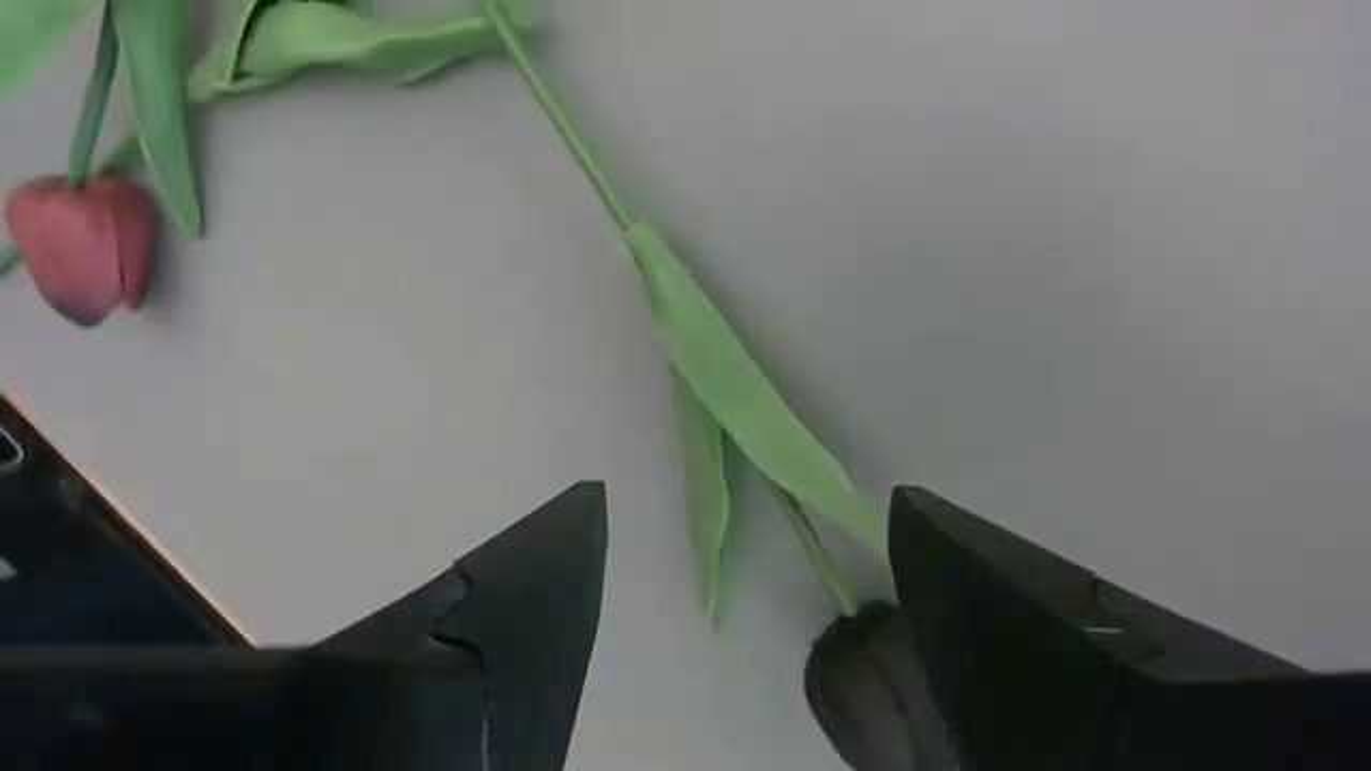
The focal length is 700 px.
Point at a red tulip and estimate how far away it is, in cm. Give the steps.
Position in the image: (82, 228)
Endpoints: (77, 324), (82, 187)
Apparent size = √((82 − 77)² + (324 − 187)²) = 137 px
Real size ≈ 4.2 cm
Distance from the camera = focal length × real size ÷ apparent size = 700 × 4.2 ÷ 137 = 21.5 cm
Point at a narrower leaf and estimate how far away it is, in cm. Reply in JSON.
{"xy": [697, 427], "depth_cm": 17.7}
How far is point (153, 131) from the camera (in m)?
0.20
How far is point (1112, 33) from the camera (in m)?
0.12
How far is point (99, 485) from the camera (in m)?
0.29
